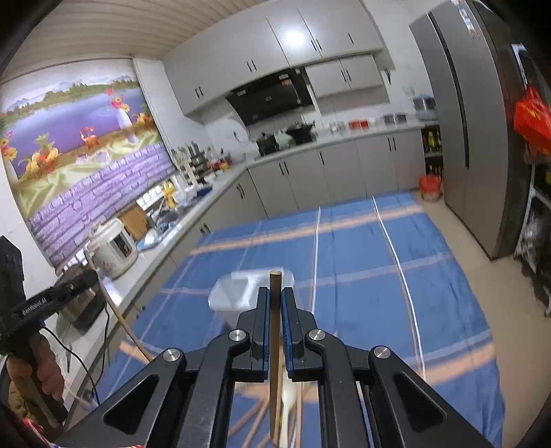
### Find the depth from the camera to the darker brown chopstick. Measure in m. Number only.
0.110

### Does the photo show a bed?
no

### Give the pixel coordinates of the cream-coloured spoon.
(x=288, y=403)

